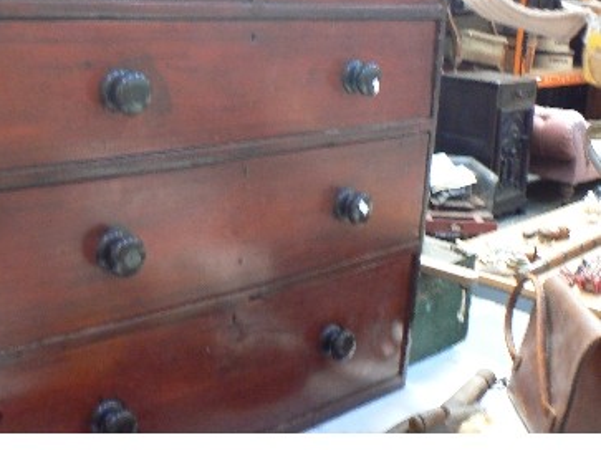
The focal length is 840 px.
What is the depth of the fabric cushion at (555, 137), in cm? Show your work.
Opposite edges: (531, 129), (586, 129)
Physical size ≈ 24.0 cm
Apparent size = 586 - 531 = 55 px
Depth = focal length · physical size / apparent size = 840 · 24.0 / 55 = 366.5 cm
